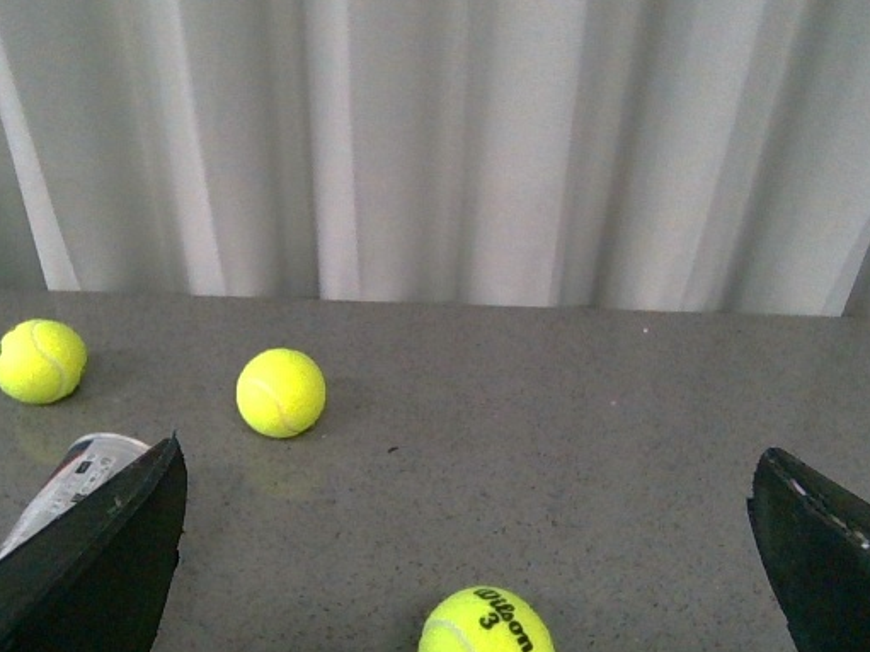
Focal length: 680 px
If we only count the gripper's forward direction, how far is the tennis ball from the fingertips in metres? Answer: 0.116 meters
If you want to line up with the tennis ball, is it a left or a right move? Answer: right
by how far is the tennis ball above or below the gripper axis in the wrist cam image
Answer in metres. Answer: down by 0.224 meters
